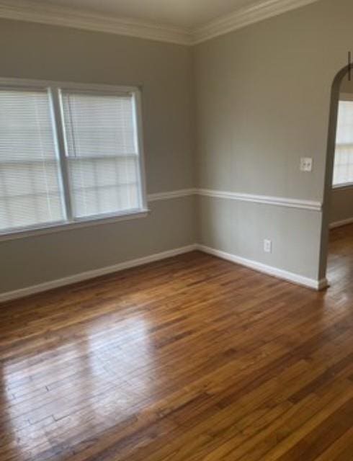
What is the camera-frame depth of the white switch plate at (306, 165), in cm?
321.7
